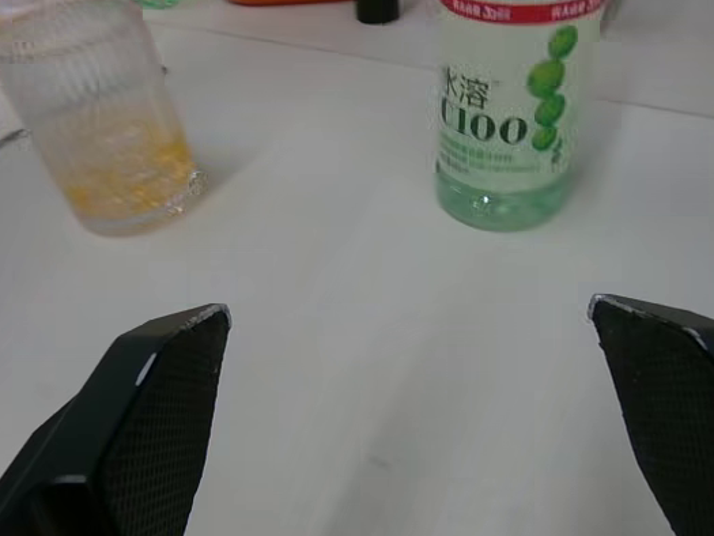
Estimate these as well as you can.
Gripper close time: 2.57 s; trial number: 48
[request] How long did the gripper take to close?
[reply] The gripper took 2.57 s to close.
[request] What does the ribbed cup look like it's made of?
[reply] It looks like clear glass or clear plastic.
[request] How far apart are the surface at (312, 0) and the juice bottle at (509, 104) in real space, point to point (m)? Format: JSON
[reply] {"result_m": 0.347}
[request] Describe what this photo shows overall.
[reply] A white tabletop is seen from above, with two dark gripper fingers reaching in from the lower left and right. A ribbed clear cup with something orange-yellow in it stands at the upper left, and a bottle with a pale green label and green fruit pictures stands at the upper right. Parts of a few other objects, including something orange and something black, show along the top edge.
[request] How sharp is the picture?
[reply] It is rather soft and slightly blurry, though the large print on the bottle can still be read.
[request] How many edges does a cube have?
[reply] Twelve edges
[request] At what distance from the camera does the surface at (312, 0) appear (m)? Format: JSON
[reply] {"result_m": 0.485}
